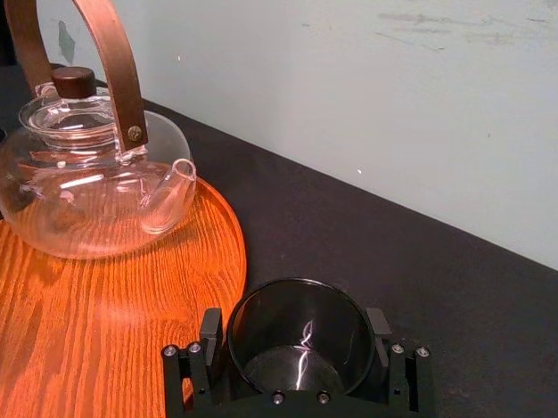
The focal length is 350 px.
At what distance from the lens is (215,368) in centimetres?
15.1

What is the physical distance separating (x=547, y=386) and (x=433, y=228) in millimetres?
149

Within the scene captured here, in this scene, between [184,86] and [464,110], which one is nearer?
[464,110]

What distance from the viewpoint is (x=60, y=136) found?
22.9 centimetres

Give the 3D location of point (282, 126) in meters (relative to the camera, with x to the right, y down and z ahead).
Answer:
(0.004, -0.097, 0.411)

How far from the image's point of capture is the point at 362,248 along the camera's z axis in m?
0.30

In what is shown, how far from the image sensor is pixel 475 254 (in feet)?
0.98

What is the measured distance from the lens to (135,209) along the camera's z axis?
0.24m

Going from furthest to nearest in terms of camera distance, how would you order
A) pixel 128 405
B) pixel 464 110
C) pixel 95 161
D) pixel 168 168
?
pixel 464 110
pixel 168 168
pixel 95 161
pixel 128 405

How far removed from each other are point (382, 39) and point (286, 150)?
0.538 ft

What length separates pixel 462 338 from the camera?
8.98 inches

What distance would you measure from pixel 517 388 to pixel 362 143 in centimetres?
23.6

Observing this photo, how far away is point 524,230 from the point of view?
29.3 cm

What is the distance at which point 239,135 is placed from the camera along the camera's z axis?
0.47 meters

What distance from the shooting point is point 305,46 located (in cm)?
35.0

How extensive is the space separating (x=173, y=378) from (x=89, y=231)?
14.2 centimetres

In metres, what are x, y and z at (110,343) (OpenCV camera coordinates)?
(-0.102, 0.081, 0.210)

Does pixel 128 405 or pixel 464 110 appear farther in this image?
pixel 464 110

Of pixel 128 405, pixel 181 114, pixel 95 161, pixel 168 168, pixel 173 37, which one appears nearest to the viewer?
pixel 128 405

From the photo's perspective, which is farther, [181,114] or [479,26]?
[181,114]

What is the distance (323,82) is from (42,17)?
0.67 meters

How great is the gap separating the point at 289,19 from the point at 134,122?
0.686ft

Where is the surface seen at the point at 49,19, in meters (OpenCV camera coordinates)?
(-0.443, -0.367, 0.679)
